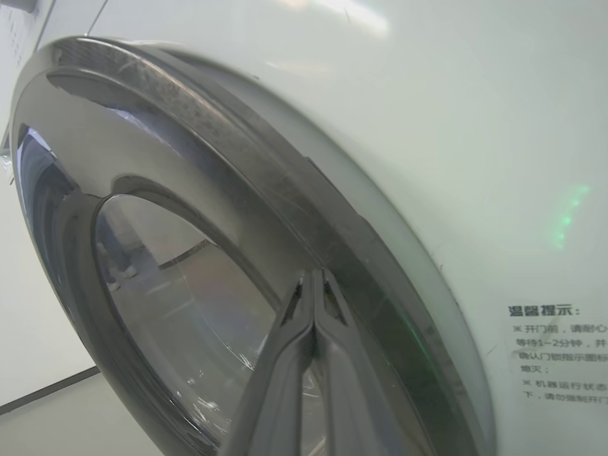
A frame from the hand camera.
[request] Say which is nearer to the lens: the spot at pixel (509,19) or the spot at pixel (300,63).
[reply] spot at pixel (509,19)
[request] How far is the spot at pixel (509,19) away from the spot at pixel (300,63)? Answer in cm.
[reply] 6.2
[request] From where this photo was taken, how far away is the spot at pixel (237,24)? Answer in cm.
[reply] 11.5
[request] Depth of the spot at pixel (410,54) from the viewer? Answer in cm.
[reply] 8.9
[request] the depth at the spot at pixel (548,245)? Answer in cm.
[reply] 8.7
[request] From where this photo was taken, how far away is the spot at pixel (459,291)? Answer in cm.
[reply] 10.6
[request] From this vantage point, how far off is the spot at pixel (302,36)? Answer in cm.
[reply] 10.3
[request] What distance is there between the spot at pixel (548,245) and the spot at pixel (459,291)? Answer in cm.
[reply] 3.0
